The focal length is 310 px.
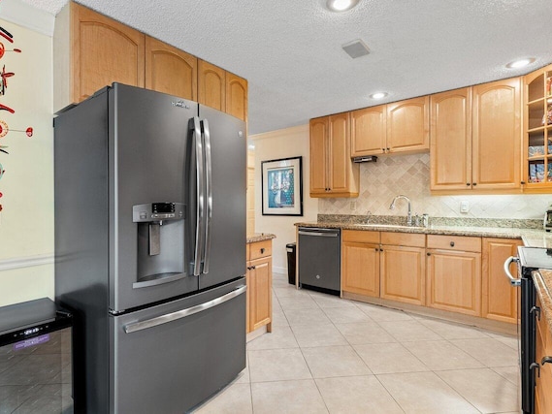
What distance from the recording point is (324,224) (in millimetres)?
4012

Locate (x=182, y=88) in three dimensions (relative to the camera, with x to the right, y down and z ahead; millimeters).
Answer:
(-709, -897, 2285)

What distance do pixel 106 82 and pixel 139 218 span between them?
3.24ft

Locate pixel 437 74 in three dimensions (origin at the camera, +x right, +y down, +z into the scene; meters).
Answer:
(1.48, -1.23, 2.88)

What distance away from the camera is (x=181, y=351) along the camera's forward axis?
1629mm

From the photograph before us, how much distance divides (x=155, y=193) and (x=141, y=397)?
39.1 inches

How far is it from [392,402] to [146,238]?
68.9 inches

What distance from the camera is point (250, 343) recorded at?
264cm

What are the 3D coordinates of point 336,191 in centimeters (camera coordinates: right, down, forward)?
(81, -21, 418)

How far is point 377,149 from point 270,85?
158 centimetres

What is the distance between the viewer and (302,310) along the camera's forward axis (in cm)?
347

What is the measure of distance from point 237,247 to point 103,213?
843 mm

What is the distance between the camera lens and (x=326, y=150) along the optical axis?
4.23m

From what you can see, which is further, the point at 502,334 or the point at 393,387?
the point at 502,334

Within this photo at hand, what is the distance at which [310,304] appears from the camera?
3672 millimetres

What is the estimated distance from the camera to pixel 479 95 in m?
3.16

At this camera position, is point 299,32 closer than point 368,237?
Yes

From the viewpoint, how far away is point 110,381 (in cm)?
139

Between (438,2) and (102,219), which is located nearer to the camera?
(102,219)

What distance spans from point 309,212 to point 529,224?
262 cm

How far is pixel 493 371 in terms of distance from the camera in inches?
88.8

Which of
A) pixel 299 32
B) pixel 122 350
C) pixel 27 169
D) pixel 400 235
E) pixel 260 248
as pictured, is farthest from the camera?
pixel 400 235

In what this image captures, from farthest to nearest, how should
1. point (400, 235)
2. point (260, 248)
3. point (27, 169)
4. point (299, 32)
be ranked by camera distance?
point (400, 235) → point (260, 248) → point (299, 32) → point (27, 169)
